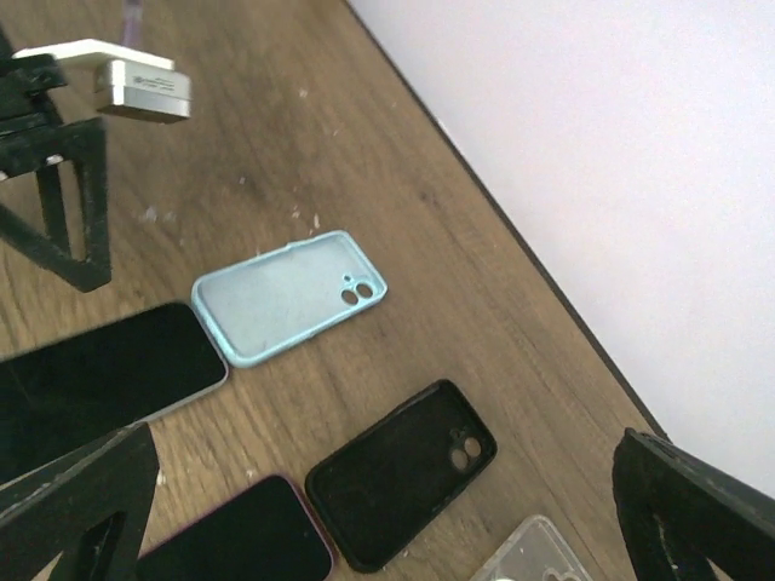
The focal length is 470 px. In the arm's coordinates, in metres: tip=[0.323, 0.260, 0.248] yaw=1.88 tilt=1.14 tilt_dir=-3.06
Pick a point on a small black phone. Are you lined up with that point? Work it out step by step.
Small black phone: pixel (262, 538)
Going straight down, the gripper lands at: (206, 576)
Gap right in the picture ≈ 0.026 m
Gap up in the picture ≈ 0.020 m
Picture right, in the arm's axes = (cos(yaw), sin(yaw)) = (cos(1.88), sin(1.88)) = (-0.304, 0.953)
Picture up, in the arm's axes = (-sin(yaw), cos(yaw)) = (-0.953, -0.304)
Move = gap right × picture right + gap up × picture up = 0.026 × (-0.304, 0.953) + 0.020 × (-0.953, -0.304) = (-0.027, 0.019) m
Target = tip + move = (0.323, 0.260) + (-0.027, 0.019) = (0.296, 0.279) m
Distance to move = √((-0.027)² + 0.019²) = 0.033 m
Lined up (within 0.02 m)? 0.033 ≥ 0.02, so no
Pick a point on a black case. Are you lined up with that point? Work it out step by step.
Black case: pixel (375, 493)
Going straight down, the gripper lands at: (206, 576)
Gap right in the picture ≈ 0.101 m
Gap up in the picture ≈ 0.055 m
Picture right, in the arm's axes = (cos(yaw), sin(yaw)) = (cos(1.88), sin(1.88)) = (-0.304, 0.953)
Picture up, in the arm's axes = (-sin(yaw), cos(yaw)) = (-0.953, -0.304)
Move = gap right × picture right + gap up × picture up = 0.101 × (-0.304, 0.953) + 0.055 × (-0.953, -0.304) = (-0.083, 0.080) m
Target = tip + move = (0.323, 0.260) + (-0.083, 0.080) = (0.240, 0.340) m
Distance to move = √((-0.083)² + 0.080²) = 0.115 m
Lined up (within 0.02 m)? 0.115 ≥ 0.02, so no
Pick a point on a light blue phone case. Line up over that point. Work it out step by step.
Light blue phone case: pixel (264, 303)
Going straight down, the gripper lands at: (206, 576)
Gap right in the picture ≈ 0.001 m
Gap up in the picture ≈ 0.182 m
Picture right, in the arm's axes = (cos(yaw), sin(yaw)) = (cos(1.88), sin(1.88)) = (-0.304, 0.953)
Picture up, in the arm's axes = (-sin(yaw), cos(yaw)) = (-0.953, -0.304)
Move = gap right × picture right + gap up × picture up = 0.001 × (-0.304, 0.953) + 0.182 × (-0.953, -0.304) = (-0.174, -0.054) m
Target = tip + move = (0.323, 0.260) + (-0.174, -0.054) = (0.149, 0.206) m
Distance to move = √((-0.174)² + (-0.054)²) = 0.182 m
Lined up before the move (within 0.02 m)? 0.182 ≥ 0.02, so no
